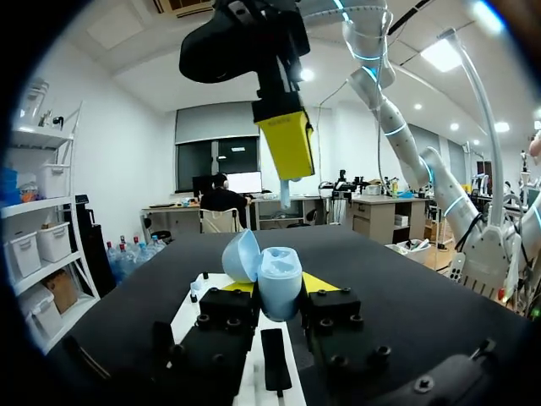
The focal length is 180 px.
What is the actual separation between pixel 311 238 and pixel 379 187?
2.234m

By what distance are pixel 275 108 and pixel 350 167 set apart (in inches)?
115.66

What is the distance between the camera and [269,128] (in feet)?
0.286

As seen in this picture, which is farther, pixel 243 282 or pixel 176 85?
pixel 176 85

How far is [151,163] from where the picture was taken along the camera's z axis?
2.329 m

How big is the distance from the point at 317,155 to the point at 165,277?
2.830 metres

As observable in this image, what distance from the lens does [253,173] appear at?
2.542 m

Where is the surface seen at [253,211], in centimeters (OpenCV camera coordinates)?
(-35.2, 7.2, 241.7)

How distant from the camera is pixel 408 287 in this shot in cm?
23.0

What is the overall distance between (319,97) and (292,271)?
310.8 centimetres

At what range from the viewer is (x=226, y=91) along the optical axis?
224.9cm

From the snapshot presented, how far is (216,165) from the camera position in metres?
2.796

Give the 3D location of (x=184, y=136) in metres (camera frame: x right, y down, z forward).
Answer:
(-1.672, -1.242, 2.667)

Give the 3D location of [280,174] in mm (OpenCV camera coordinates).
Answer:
(1, -19, 103)

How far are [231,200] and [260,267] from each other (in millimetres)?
1740

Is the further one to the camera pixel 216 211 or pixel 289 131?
pixel 216 211

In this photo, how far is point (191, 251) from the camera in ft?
1.578

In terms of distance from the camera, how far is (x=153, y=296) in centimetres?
23.3

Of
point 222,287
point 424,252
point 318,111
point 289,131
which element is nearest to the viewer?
point 289,131

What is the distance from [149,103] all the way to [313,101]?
9.315 ft

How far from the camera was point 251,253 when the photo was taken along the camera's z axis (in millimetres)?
108

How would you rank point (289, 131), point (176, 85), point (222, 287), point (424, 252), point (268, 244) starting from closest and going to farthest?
point (289, 131) < point (222, 287) < point (268, 244) < point (424, 252) < point (176, 85)

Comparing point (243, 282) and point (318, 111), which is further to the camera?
point (318, 111)
